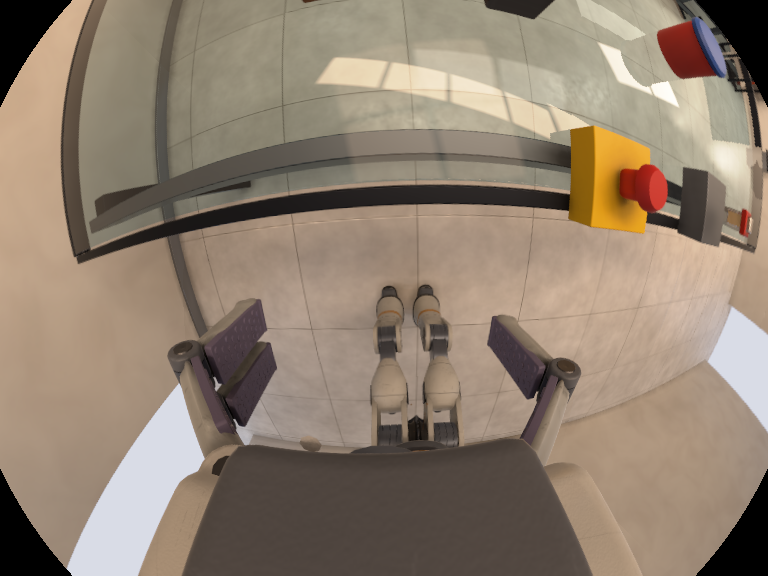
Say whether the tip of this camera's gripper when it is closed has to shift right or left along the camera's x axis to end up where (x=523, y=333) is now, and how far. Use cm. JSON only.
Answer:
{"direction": "right", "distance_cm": 6.9}

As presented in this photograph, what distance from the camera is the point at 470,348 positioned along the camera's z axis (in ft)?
4.311

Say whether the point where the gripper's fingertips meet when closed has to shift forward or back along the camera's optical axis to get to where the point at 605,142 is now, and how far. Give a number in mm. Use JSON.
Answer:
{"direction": "forward", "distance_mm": 31}

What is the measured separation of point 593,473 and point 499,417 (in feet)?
3.386

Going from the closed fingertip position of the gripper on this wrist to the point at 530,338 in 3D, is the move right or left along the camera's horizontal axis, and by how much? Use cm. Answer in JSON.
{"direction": "right", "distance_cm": 7.1}

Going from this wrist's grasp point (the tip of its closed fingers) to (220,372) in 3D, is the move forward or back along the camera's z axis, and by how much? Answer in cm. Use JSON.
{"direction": "back", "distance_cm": 5.0}

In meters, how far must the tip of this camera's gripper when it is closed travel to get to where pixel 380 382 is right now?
0.588

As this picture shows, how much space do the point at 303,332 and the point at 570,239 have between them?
4.861 ft

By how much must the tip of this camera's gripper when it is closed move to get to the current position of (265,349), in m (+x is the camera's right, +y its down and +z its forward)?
(-0.061, 0.008, -0.007)

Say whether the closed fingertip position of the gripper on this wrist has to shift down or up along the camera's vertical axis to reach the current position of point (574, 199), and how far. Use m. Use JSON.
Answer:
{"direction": "up", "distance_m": 0.125}

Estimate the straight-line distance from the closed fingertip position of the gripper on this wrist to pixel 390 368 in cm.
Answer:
61.0

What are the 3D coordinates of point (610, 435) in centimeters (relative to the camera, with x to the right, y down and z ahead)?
(202.0, 131.5, 136.0)

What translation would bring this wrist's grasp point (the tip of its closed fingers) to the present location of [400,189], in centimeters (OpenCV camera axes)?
(1.9, -12.3, 11.2)

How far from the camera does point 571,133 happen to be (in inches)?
7.75

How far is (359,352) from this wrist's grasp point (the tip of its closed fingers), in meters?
1.265

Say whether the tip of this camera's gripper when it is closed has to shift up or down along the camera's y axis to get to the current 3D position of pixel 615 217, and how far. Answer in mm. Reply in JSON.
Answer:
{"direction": "up", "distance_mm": 103}

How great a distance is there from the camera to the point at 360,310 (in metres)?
1.239

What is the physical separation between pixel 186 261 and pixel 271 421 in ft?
4.389

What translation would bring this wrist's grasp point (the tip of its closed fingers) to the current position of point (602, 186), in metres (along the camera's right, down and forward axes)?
(0.229, -0.130, 0.052)

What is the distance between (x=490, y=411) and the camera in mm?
1542
